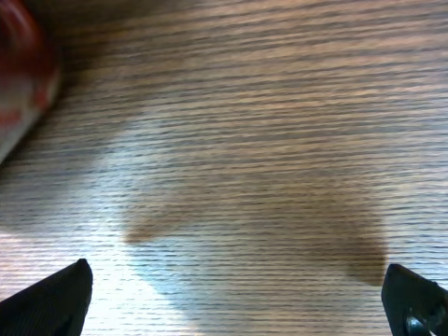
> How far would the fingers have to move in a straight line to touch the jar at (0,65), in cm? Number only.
8.5
